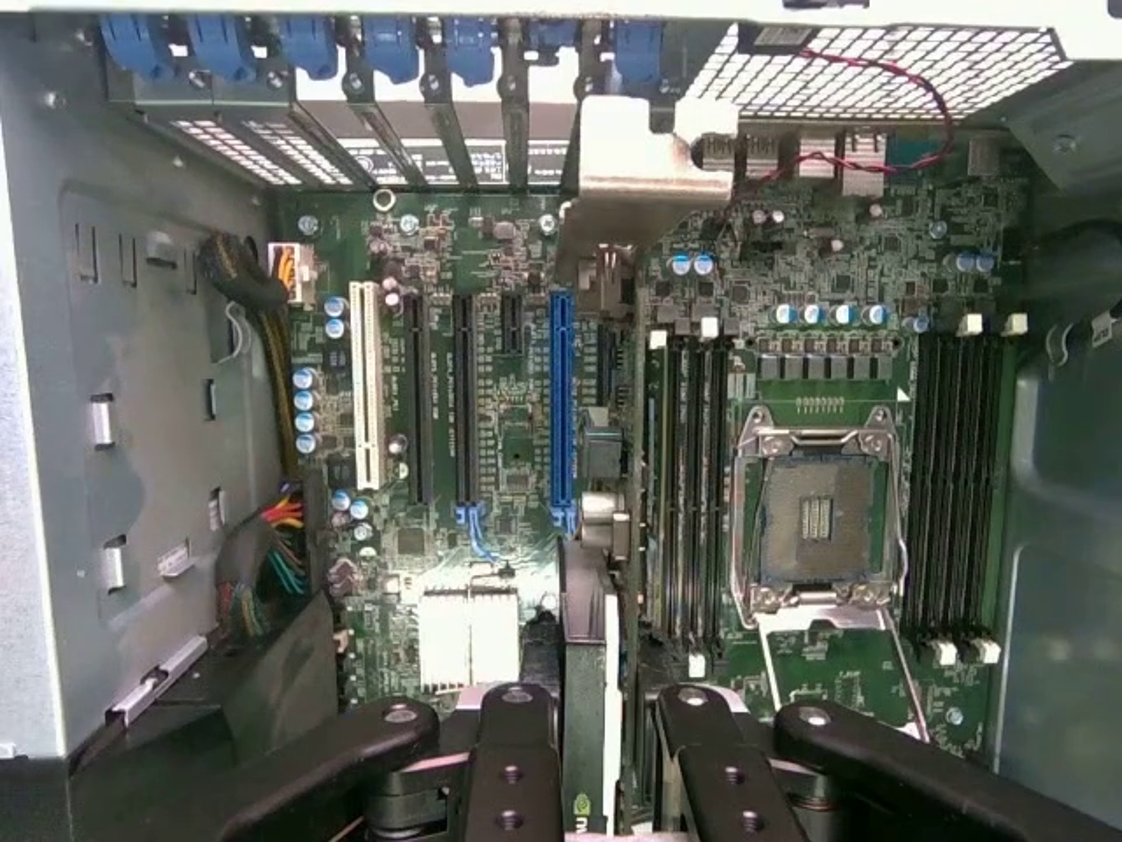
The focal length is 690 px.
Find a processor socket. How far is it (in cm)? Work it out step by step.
Pixel: (821, 520)
Edge pixels: (816, 616), (819, 429)
Size in pixels = sqrt((819 - 816)**2 + (616 - 429)**2) = 187 px
Real size ~ 8.5 cm
Depth = focal length * real size / size in pixels = 690 * 8.5 / 187 = 31.4 cm
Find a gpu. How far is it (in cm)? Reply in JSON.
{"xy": [589, 667], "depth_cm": 12.6}
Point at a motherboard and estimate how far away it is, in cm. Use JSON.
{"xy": [507, 439], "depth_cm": 30.3}
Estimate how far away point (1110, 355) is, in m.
0.264
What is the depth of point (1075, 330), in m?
0.278
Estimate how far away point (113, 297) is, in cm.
18.2
